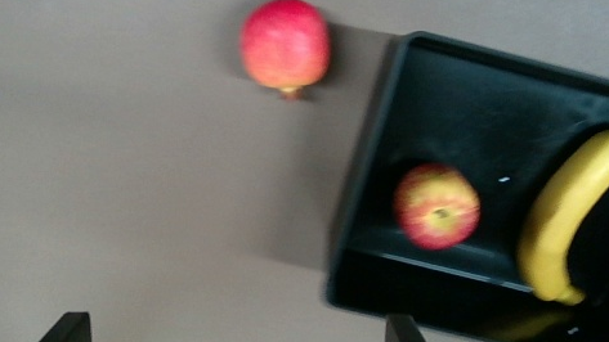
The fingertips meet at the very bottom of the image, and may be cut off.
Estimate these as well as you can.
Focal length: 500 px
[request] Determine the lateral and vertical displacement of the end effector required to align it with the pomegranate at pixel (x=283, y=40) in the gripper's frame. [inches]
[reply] right: 0.8 inches and up: 5.1 inches
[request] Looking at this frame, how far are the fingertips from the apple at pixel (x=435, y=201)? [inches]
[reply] 12.2 inches
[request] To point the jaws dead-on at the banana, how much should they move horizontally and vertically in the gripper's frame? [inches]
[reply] right: 11.6 inches and up: 0.4 inches
